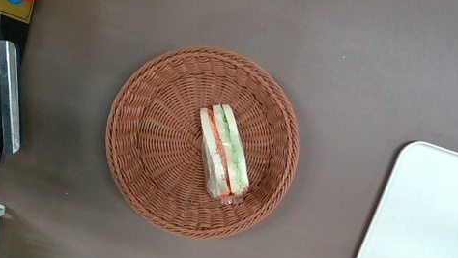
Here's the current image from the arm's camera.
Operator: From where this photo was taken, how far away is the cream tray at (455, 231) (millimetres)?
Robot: 640 millimetres
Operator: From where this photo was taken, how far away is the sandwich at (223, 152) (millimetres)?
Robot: 528 millimetres
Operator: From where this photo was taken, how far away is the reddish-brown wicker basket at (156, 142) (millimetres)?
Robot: 612 millimetres
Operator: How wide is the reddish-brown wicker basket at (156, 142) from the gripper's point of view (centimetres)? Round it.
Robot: 29 centimetres
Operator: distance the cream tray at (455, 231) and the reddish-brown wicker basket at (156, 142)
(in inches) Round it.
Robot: 21 inches
